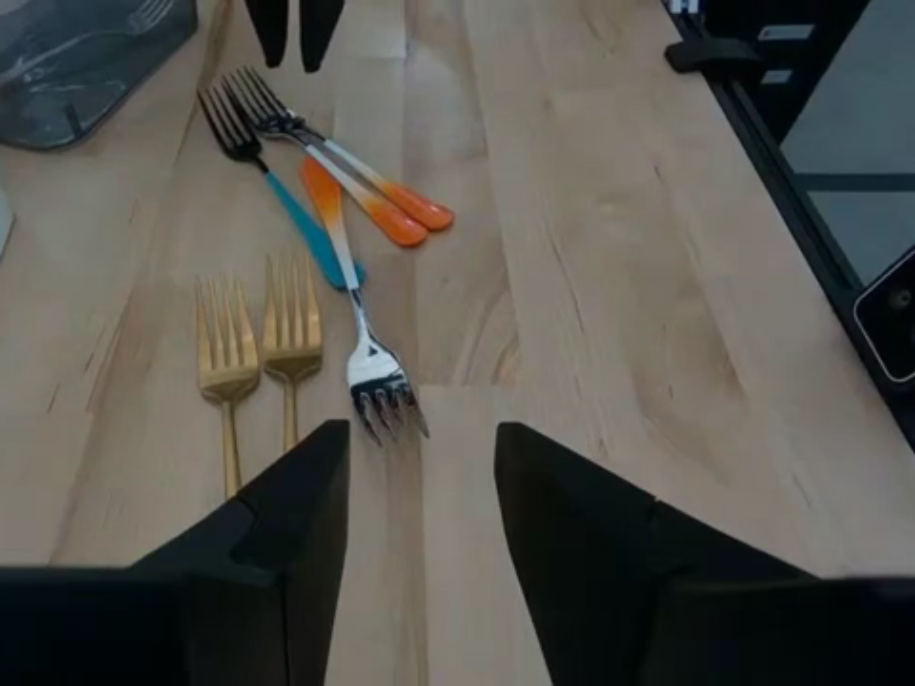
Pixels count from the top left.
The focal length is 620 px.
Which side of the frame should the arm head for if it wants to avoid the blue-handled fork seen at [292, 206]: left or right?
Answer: right
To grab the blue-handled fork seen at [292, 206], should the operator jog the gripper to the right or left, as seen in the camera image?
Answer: left
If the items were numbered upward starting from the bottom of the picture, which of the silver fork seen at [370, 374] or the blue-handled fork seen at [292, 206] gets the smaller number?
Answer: the silver fork
